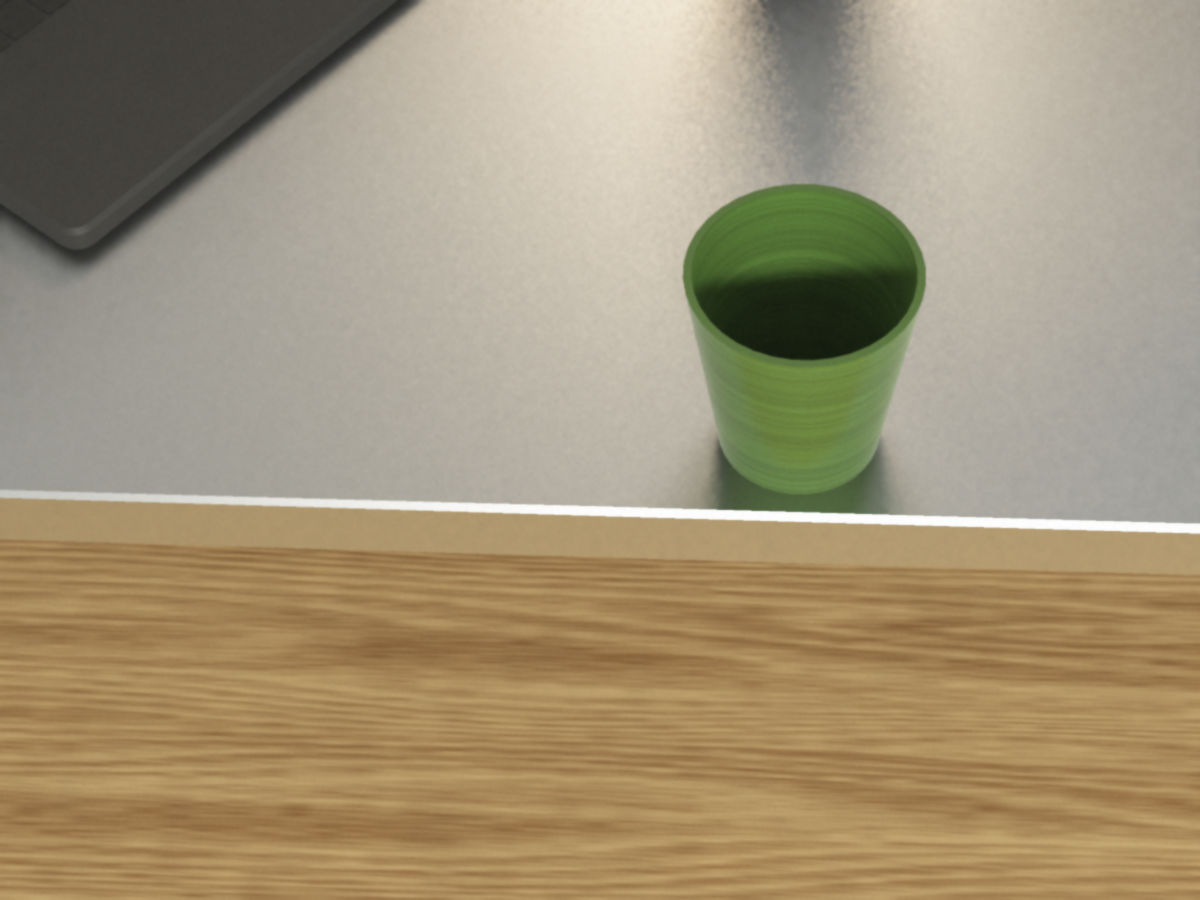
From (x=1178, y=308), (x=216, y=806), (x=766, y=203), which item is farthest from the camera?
(x=216, y=806)

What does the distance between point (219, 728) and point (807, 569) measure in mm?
415

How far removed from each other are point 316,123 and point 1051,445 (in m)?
0.326

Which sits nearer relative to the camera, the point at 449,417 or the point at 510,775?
the point at 449,417

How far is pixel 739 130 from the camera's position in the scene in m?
1.293

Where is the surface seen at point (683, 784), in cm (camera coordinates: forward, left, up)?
(213.1, -5.5, -21.9)

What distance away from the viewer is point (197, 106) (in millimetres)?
1292

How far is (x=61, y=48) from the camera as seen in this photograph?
1314 mm

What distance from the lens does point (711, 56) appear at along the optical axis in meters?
1.319

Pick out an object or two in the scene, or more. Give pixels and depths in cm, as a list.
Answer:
- cup (802, 306): 119.1 cm

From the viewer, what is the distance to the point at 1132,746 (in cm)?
214.0

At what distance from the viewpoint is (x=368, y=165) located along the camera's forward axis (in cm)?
128.6

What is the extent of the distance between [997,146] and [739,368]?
219 mm

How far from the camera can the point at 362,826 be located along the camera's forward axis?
2117 millimetres

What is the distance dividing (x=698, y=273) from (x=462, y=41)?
0.756 ft

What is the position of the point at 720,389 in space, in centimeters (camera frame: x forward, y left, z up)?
(114.4, -4.2, 2.1)

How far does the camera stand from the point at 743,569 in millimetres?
2236

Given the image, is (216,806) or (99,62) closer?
(99,62)
